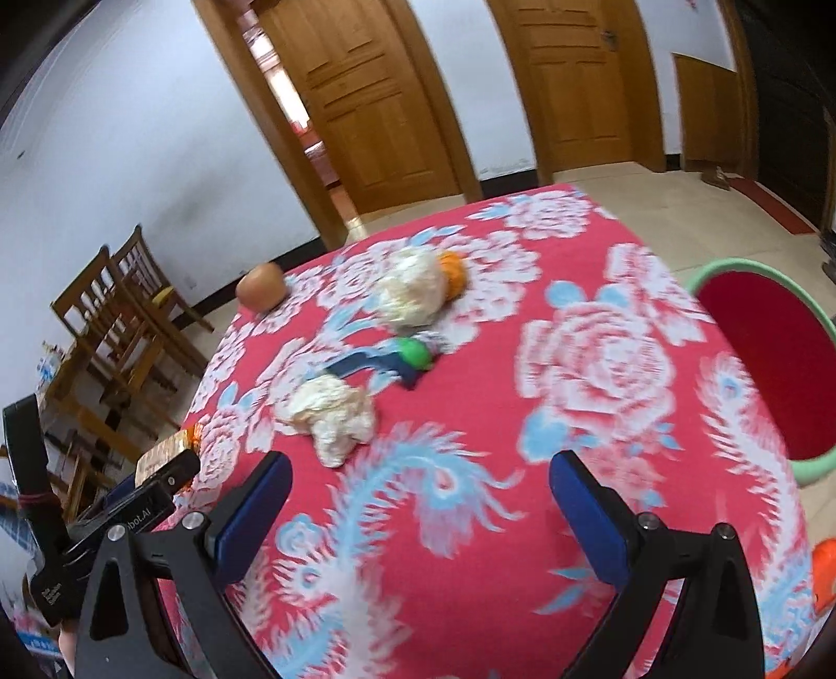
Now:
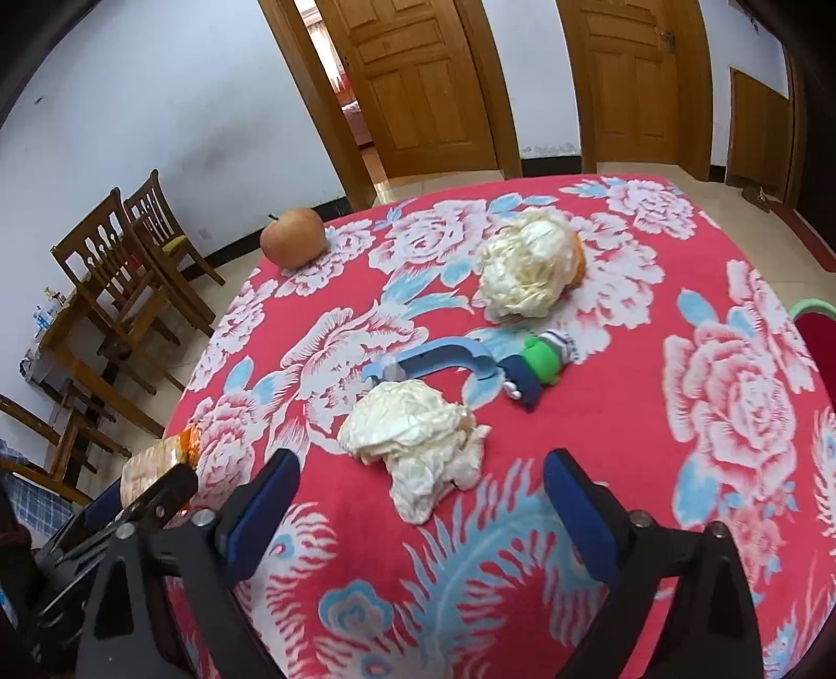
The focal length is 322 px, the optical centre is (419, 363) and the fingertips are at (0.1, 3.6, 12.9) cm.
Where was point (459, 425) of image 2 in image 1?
[351, 397]
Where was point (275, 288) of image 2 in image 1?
[251, 329]
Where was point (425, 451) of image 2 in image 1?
[327, 414]
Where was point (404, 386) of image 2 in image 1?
[321, 379]
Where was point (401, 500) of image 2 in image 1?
[321, 451]
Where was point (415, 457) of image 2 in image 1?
[323, 419]
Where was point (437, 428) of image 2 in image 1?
[334, 398]
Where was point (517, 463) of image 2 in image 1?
[398, 424]
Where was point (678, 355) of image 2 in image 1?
[536, 334]
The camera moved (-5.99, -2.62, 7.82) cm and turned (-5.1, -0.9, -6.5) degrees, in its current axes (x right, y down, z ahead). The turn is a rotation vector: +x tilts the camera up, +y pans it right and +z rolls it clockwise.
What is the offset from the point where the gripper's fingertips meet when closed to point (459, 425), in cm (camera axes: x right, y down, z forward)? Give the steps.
In image 1: (351, 397)
Lens distortion: small
Corrected for the turn = (351, 397) rotated by (5.1, 0.9, 6.5) degrees = (355, 361)
Shift in x = 355 - 459 = -104 px
Pixels from centre = 355 - 419 = -64 px
Depth = (focal length * move right - pixels from centre * move ahead) / shift = (322 * (-5.99) - (-64) * 7.82) / (-104) = (-1928.78 - (-500.48)) / (-104) = -1428.3 / (-104) = 13.7 cm
Right of the camera = (x - centre x) * depth / focal length = (459 - 419) * 13.7 / 322 = 1.7 cm
Down from the camera = (y - centre y) * depth / focal length = (425 - 363) * 13.7 / 322 = 2.6 cm
From the fingertips = (right, down, depth) - fingertips = (1.7, 2.6, 13.7) - (0.1, 3.6, 12.9) = (1.6, -1.0, 0.8) cm
Between the fingers? maybe
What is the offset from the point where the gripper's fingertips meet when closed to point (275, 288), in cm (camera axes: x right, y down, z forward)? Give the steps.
In image 1: (251, 329)
Lens distortion: too large to triangulate
Depth ≈ 31.6 cm
Right of the camera ≈ -15.6 cm
Down from the camera ≈ -8.1 cm
From the fingertips = (right, down, depth) - fingertips = (-15.6, -8.1, 31.6) - (0.1, 3.6, 12.9) = (-15.7, -11.7, 18.7) cm
Between the fingers? no
